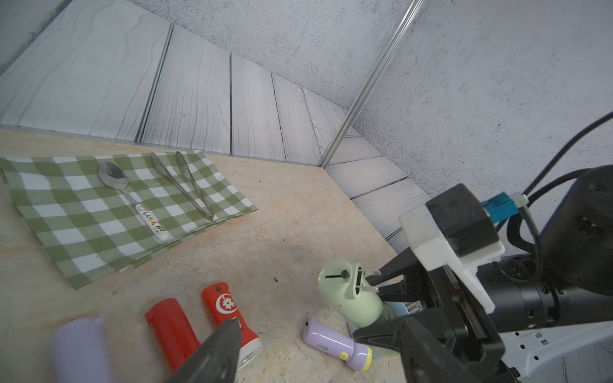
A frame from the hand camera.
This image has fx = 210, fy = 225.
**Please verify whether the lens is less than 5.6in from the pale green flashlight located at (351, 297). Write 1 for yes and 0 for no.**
0

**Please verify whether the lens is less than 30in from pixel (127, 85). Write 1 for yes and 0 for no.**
1

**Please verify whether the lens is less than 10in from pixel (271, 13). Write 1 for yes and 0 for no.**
0

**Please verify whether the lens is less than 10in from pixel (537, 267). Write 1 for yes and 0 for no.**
1

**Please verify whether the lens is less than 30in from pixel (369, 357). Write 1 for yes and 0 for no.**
1

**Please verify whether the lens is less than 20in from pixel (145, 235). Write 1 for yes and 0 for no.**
1

